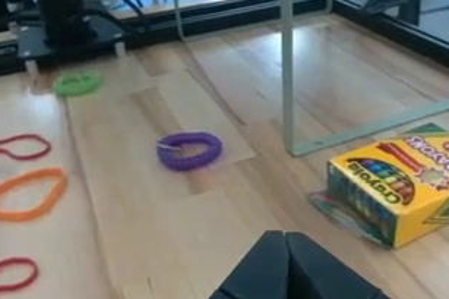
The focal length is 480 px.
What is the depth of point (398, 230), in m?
0.29
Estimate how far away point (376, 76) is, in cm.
50.2
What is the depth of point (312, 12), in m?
0.69
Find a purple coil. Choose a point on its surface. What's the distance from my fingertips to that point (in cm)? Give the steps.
Where the fingertips would meet: pixel (292, 250), depth ~ 10.9 cm
Purple coil: pixel (170, 144), depth ~ 40.6 cm
Ahead = object depth - fingertip depth = 40.6 - 10.9 = 29.7 cm
Right of the fingertips ~ -7.5 cm
Down from the fingertips ~ -4.0 cm
Total distance = sqrt(ahead**2 + right**2 + down**2) = sqrt(29.7**2 + (-7.5)**2 + (-4.0)**2) = 30.9 cm
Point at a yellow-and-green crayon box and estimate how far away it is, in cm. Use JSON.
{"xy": [414, 181], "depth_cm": 30.7}
